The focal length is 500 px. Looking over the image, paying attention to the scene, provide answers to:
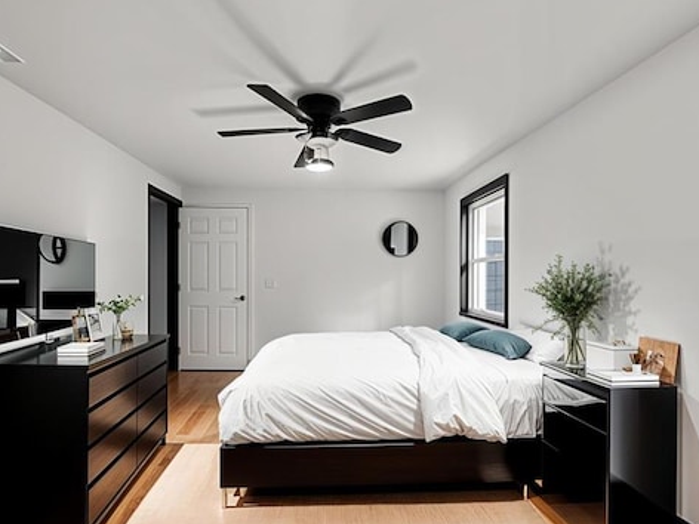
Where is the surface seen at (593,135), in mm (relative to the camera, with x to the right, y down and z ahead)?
(1495, -778, 3230)

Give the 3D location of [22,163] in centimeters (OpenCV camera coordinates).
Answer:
(-195, -59, 290)

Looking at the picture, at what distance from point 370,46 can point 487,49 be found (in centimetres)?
59

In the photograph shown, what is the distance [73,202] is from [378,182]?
3.45 m

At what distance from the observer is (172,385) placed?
541 centimetres

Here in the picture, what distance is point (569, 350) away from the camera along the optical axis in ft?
9.54

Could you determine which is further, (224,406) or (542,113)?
(542,113)

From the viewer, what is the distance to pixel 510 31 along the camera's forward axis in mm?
2375

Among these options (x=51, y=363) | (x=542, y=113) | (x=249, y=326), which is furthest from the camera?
(x=249, y=326)

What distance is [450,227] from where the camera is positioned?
250 inches

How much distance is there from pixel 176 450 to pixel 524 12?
3.34 m

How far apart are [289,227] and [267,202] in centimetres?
42

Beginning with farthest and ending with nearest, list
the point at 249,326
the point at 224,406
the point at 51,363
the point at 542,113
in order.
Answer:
the point at 249,326 > the point at 542,113 > the point at 224,406 > the point at 51,363

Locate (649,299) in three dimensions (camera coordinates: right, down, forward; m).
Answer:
(1.55, 0.20, 2.72)

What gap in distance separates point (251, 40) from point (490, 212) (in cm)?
368

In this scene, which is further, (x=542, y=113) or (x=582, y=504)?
(x=542, y=113)

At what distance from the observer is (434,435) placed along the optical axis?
2.77 m

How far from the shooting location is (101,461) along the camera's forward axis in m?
2.39

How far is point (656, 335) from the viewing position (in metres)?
2.65

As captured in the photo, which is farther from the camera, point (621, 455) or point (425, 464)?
point (425, 464)

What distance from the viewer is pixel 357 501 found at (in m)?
2.79

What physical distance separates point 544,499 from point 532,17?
2.45m

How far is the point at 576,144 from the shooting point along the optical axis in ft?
11.2
